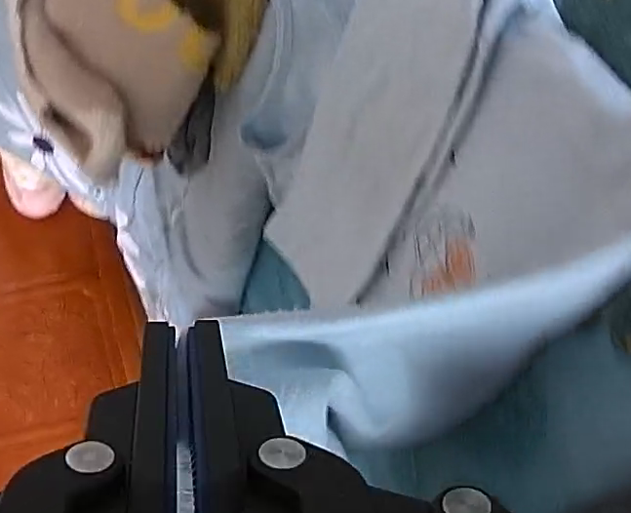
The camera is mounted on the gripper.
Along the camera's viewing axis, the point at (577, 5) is 22.1 cm out.
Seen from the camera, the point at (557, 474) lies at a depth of 27.6 cm.
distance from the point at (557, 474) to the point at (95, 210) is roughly 130.1 cm
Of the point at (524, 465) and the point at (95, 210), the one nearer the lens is the point at (524, 465).
